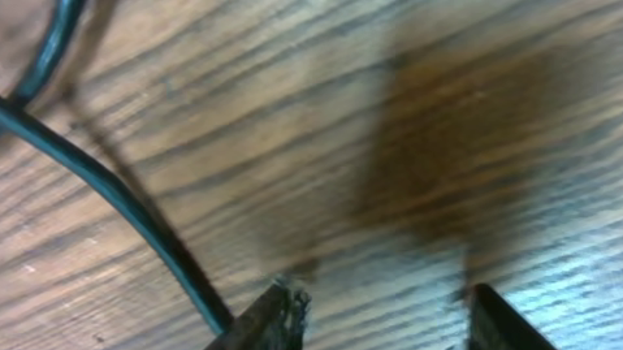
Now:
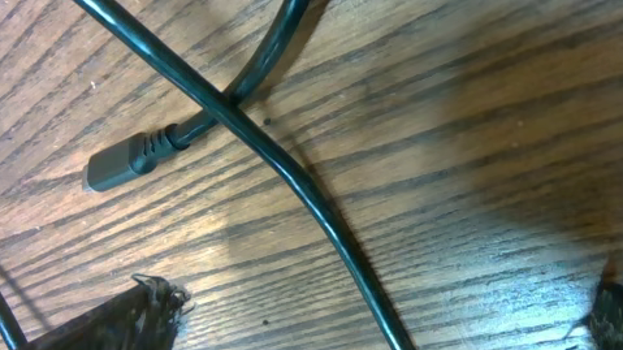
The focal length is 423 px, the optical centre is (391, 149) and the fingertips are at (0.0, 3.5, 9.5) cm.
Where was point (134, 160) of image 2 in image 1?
out of view
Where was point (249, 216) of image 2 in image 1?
[68, 227]
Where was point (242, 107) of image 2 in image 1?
[30, 110]
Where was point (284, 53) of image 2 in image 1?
[68, 55]
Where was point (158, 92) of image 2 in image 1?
out of view
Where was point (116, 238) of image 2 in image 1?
out of view
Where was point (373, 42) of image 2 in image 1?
[167, 40]
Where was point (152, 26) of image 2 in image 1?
out of view
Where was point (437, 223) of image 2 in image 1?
[252, 214]
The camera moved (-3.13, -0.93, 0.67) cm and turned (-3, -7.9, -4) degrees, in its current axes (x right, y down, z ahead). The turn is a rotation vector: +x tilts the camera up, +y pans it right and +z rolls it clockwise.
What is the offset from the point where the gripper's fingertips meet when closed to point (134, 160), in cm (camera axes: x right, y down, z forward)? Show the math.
Same point in image 1: out of view, so can't triangulate
Depth ~ 10.6 cm
Right of the camera = (x - centre x) * depth / focal length = (134 - 391) * 10.6 / 423 = -6.4 cm
Down from the camera = (y - centre y) * depth / focal length = (160 - 149) * 10.6 / 423 = 0.3 cm
Offset = (right, down, depth) - fingertips = (-6.4, 0.3, 10.6) - (0.0, 3.5, 9.5) = (-6.4, -3.2, 1.1) cm
Would closing now pinch that exact spot? no
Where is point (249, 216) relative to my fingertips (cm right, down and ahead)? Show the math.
Same point in image 1: (68, 227)
Lens distortion: small
Corrected for the turn = (68, 227) rotated by (3, 7.9, 4) degrees = (150, 180)
Shift in x = 150 - 249 = -99 px
Pixels from centre = 150 - 391 = -241 px
Depth = (focal length * move right - pixels from centre * move ahead) / shift = (423 * (-3.13) - (-241) * 0.67) / (-99) = (-1323.99 - (-161.47)) / (-99) = -1162.52 / (-99) = 11.7 cm
Right of the camera = (x - centre x) * depth / focal length = (249 - 391) * 11.7 / 423 = -3.9 cm
Down from the camera = (y - centre y) * depth / focal length = (216 - 149) * 11.7 / 423 = 1.9 cm
Offset = (right, down, depth) - fingertips = (-3.9, 1.9, 11.7) - (0.0, 3.5, 9.5) = (-3.9, -1.6, 2.2) cm
Would closing now pinch that exact spot? no
